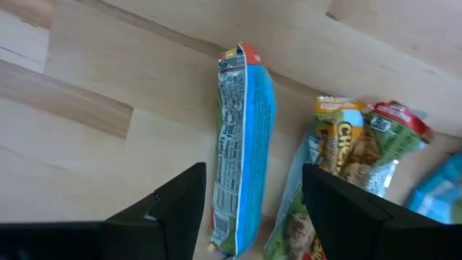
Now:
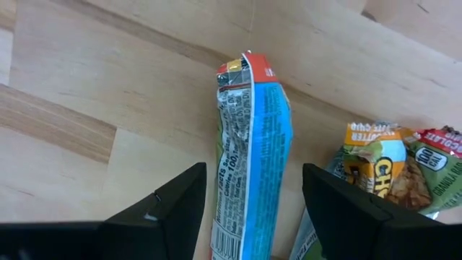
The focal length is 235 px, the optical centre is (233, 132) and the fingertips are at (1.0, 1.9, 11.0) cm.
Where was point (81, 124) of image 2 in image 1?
[103, 105]
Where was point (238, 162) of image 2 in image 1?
[235, 129]
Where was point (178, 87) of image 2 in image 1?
[184, 72]
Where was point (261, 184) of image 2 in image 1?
[253, 144]
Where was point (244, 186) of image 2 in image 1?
[240, 148]
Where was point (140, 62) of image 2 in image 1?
[153, 53]
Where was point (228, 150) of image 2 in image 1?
[226, 121]
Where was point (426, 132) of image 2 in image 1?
[378, 105]
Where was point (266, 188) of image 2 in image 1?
[257, 147]
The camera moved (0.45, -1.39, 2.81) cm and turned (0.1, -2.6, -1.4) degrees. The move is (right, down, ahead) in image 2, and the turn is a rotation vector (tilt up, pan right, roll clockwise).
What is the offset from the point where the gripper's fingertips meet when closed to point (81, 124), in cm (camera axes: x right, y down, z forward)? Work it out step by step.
In image 1: (103, 105)
Lens distortion: small
With the camera's turn undone = (103, 105) rotated by (-0.1, 2.6, 1.4) degrees = (117, 103)
Parallax in x = 117 - 81 = 36 px
Pixels from centre = 117 - 233 = -116 px
Depth = (focal length * move right - pixels from centre * move ahead) / parallax = (235 * 0.45 - (-116) * 2.81) / 36 = (105.75 - (-325.96)) / 36 = 431.71 / 36 = 12.0 cm
Right of the camera = (x - centre x) * depth / focal length = (81 - 233) * 12.0 / 235 = -7.8 cm
Down from the camera = (y - centre y) * depth / focal length = (124 - 132) * 12.0 / 235 = -0.4 cm
Offset = (right, down, depth) - fingertips = (-7.8, -0.4, 12.0) - (1.0, 1.9, 11.0) = (-8.8, -2.3, 1.0) cm
Between the fingers? no
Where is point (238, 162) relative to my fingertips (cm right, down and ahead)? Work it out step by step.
In image 1: (235, 129)
Lens distortion: small
With the camera's turn undone = (235, 129) rotated by (-0.1, 2.6, 1.4) degrees = (246, 130)
Parallax in y = 130 - 162 = -32 px
Pixels from centre = 130 - 132 = -2 px
Depth = (focal length * move down - pixels from centre * move ahead) / parallax = (235 * (-1.39) - (-2) * 2.81) / (-32) = (-326.65 - (-5.62)) / (-32) = -321.03 / (-32) = 10.0 cm
Right of the camera = (x - centre x) * depth / focal length = (238 - 233) * 10.0 / 235 = 0.2 cm
Down from the camera = (y - centre y) * depth / focal length = (162 - 132) * 10.0 / 235 = 1.3 cm
Offset = (right, down, depth) - fingertips = (0.2, 1.3, 10.0) - (1.0, 1.9, 11.0) = (-0.8, -0.6, -1.0) cm
Between the fingers? yes
